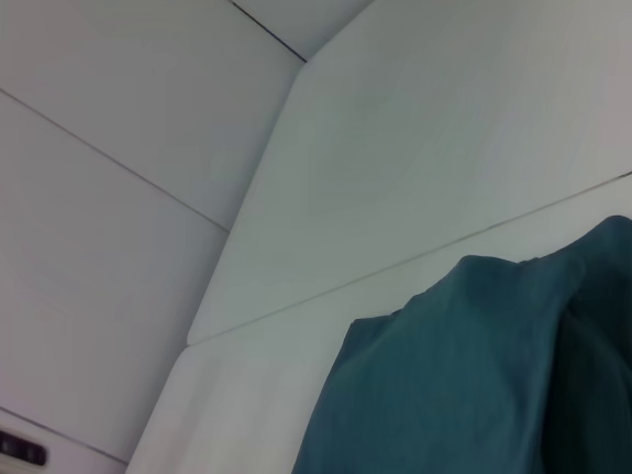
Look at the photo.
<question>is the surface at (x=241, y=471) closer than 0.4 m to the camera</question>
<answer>nope</answer>
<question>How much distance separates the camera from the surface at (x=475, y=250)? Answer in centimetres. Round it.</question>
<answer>Estimated at 52 cm.</answer>
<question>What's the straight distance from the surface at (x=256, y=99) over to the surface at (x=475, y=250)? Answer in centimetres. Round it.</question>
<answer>~75 cm</answer>
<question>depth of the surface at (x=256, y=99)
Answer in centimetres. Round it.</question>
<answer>The camera is 119 cm from the surface at (x=256, y=99).</answer>
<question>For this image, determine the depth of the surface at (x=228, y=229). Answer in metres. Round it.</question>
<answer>Approximately 1.11 m.</answer>
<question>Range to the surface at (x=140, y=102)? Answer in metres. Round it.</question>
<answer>Roughly 1.05 m from the viewpoint.</answer>
